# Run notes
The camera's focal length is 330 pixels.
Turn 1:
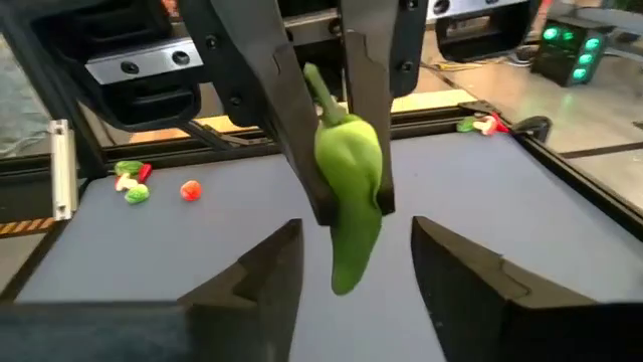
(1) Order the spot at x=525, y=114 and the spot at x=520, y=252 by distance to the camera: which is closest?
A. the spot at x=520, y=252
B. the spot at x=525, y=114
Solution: A.
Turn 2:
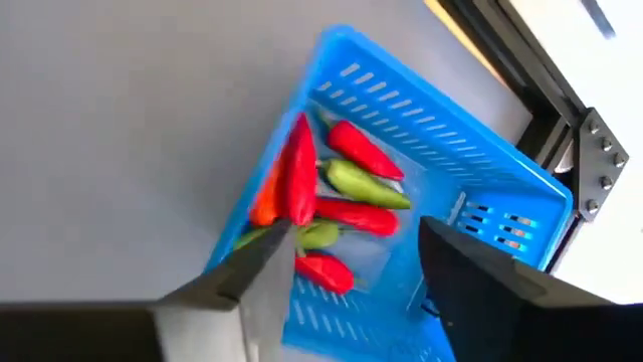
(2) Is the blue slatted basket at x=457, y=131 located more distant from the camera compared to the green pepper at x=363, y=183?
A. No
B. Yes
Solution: A.
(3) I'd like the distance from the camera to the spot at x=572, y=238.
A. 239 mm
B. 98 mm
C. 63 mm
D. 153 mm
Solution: A.
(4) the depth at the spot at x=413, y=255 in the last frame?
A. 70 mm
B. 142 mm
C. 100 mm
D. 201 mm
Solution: D.
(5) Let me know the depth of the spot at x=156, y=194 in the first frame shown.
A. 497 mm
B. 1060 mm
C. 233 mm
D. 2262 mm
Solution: A.
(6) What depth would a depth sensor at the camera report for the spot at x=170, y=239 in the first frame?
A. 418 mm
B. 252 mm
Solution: A.
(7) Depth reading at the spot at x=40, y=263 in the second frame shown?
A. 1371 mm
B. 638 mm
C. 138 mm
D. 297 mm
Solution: C.
